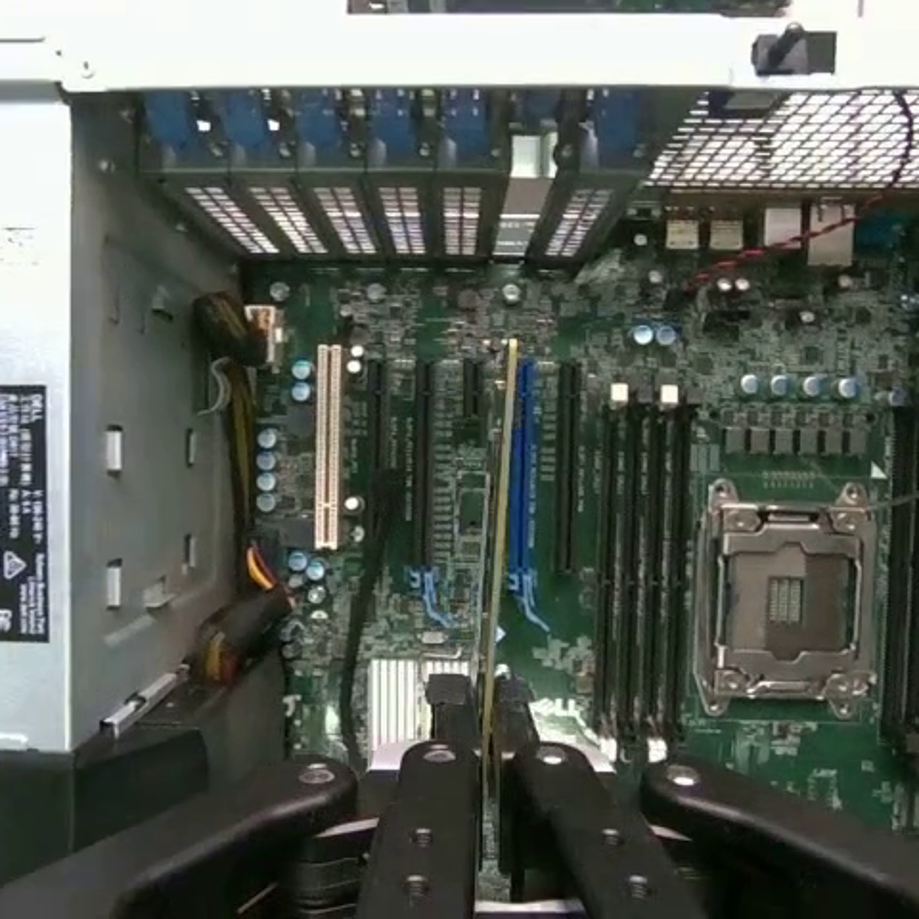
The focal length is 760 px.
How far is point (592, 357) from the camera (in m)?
0.33
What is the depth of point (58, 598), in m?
0.19
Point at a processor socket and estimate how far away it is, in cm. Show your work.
Location: (784, 569)
Edge pixels: (783, 697), (786, 503)
Span in pixels = sqrt((786 - 783)**2 + (697 - 503)**2) = 194 px
Actual span ~ 8.4 cm
Distance from the camera = focal length * actual span / span in pixels = 760 * 8.4 / 194 = 32.9 cm
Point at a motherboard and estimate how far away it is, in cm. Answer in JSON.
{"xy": [745, 560], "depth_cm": 32.4}
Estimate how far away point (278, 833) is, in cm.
9.0
